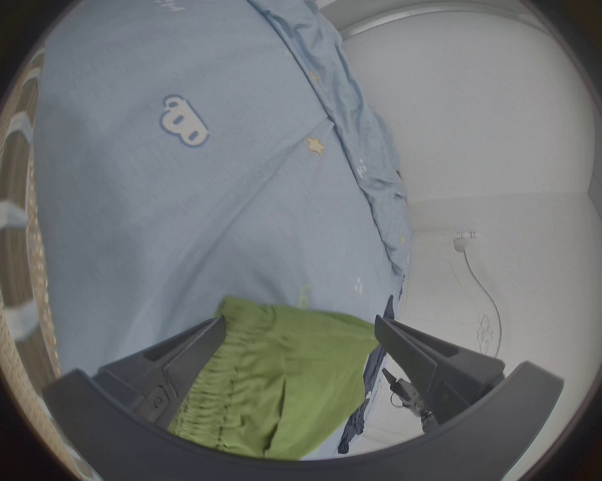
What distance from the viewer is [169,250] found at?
9.3 cm

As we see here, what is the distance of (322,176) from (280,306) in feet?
0.665

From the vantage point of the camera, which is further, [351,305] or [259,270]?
[351,305]

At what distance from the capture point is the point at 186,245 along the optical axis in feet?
0.336

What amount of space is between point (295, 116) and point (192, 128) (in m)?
0.157

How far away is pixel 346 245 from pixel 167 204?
11.07 inches

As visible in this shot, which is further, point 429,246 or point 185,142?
point 429,246

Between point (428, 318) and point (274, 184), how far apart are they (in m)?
1.094

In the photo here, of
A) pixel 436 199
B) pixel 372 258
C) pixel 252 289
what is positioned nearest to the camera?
pixel 252 289

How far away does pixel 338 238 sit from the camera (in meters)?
0.281

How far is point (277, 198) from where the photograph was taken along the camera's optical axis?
0.176 metres

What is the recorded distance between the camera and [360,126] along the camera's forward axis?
0.318 metres

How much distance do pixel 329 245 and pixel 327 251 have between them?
0.011m

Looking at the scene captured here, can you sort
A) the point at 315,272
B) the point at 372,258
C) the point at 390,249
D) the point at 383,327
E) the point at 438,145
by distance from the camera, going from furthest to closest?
the point at 438,145
the point at 390,249
the point at 372,258
the point at 315,272
the point at 383,327

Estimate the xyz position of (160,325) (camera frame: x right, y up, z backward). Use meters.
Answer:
(-0.097, -0.059, -0.083)

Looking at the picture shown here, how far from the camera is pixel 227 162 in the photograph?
12.9 centimetres

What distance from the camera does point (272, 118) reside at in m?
0.169

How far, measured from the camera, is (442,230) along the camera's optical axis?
1.006m

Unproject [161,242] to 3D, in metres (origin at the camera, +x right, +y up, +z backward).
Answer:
(-0.094, -0.001, -0.089)

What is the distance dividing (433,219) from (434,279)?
1.985ft

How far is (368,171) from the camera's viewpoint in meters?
0.368

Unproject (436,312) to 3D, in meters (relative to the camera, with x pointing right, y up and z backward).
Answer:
(0.800, -0.423, -0.730)

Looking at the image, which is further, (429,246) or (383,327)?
(429,246)
